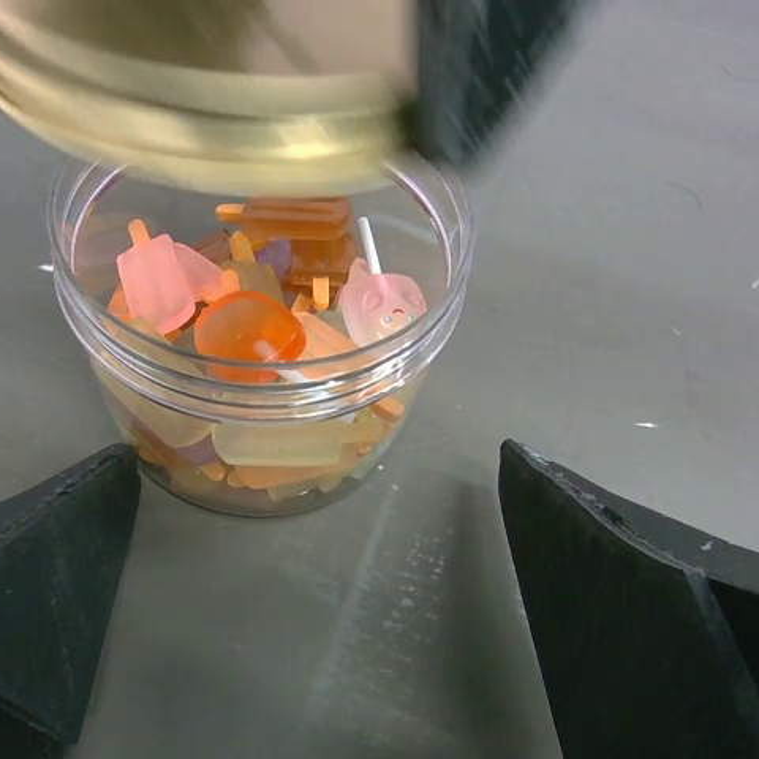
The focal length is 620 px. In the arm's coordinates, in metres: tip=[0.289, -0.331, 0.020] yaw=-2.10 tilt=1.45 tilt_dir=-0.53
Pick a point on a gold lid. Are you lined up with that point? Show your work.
Gold lid: pixel (217, 95)
Where the gripper would land if it went straight down: (315, 459)
Error right in the picture ≈ -0.015 m
Error up in the picture ≈ 0.000 m
Picture right, in the arm's axes = (cos(yaw), sin(yaw)) = (cos(-2.10), sin(-2.10)) = (-0.505, -0.863)
Picture up, in the arm's axes = (-sin(yaw), cos(yaw)) = (0.863, -0.505)
Move = error right × picture right + error up × picture up = -0.015 × (-0.505, -0.863) + 0.000 × (0.863, -0.505) = (0.008, 0.013) m
Goal = tip + move = (0.289, -0.331) + (0.008, 0.013) = (0.297, -0.318) m
Distance to move = √(0.008² + 0.013²) = 0.015 m
Lined up (within 0.02 m)? 0.015 < 0.02, so yes
